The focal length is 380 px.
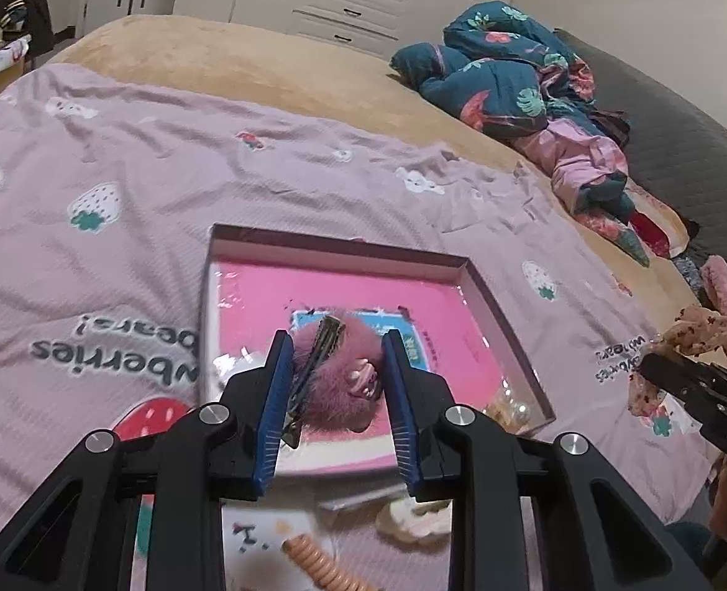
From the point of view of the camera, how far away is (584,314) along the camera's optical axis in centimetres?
52.3

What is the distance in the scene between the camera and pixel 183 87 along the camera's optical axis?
0.612m

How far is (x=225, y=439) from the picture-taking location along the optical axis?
0.236 ft

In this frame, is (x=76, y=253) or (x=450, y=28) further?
(x=450, y=28)

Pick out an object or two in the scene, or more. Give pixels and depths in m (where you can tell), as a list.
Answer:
- orange spiral hair tie (336,580)
- crumpled teal quilt (510,67): 1.078 m
- fuzzy pink pom-pom hair clip (342,384): 0.122 m
- open pink box (479,291): 0.442 m
- cream clip (411,524): 0.221 m
- lilac strawberry-print sheet (56,241): 0.264 m

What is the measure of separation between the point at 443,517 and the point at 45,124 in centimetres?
63.4

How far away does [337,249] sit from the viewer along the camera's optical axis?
39.3cm

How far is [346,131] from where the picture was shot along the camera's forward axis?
0.643 meters

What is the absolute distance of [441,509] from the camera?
0.778ft

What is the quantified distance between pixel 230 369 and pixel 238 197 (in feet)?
0.732

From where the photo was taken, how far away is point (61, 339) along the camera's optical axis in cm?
22.1

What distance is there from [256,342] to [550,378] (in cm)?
33.3

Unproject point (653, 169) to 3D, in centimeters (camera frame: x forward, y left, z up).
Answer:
(131.9, -136.1, 52.2)

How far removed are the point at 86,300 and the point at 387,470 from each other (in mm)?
261

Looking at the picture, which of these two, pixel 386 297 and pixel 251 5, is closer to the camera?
pixel 386 297

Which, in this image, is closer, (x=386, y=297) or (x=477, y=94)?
(x=386, y=297)

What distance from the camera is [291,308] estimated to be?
0.347 m

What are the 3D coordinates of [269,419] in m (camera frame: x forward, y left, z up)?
(0.080, 0.020, -0.028)
